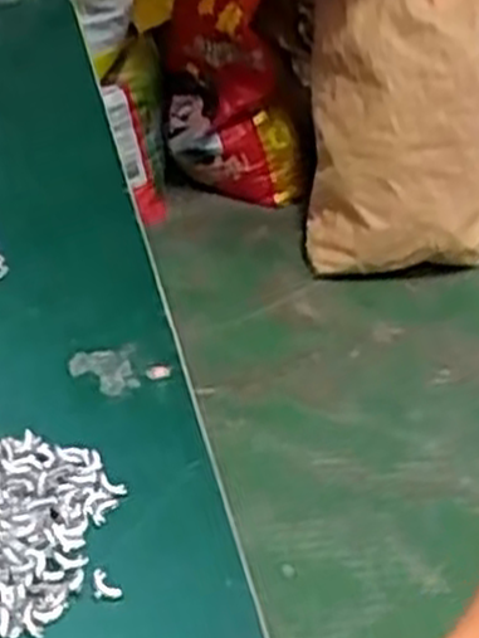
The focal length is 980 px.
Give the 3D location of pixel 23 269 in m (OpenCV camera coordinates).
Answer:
(-0.112, -0.025, 0.504)

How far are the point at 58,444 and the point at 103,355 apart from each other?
0.061 metres

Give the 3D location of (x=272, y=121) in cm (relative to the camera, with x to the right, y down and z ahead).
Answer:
(5.5, -35.2, 182.8)

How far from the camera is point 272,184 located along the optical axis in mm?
1870

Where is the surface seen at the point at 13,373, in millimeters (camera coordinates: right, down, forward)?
(-104, 25, 445)

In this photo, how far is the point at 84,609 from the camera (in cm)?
35.5

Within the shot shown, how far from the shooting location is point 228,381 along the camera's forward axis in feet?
4.899

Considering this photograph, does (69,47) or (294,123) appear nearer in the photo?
(69,47)

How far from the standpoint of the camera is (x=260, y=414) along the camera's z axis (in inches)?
56.61

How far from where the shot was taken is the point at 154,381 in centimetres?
45.3

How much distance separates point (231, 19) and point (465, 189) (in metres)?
0.461

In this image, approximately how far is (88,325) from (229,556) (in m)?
0.149

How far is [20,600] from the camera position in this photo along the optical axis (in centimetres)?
35.1

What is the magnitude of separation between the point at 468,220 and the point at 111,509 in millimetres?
1403

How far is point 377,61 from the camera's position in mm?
1586

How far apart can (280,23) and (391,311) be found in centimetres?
51.4

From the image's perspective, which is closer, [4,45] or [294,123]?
[4,45]

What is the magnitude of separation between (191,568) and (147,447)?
66 millimetres

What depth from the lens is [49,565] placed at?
1.198 ft

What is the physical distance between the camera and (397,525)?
1.317m
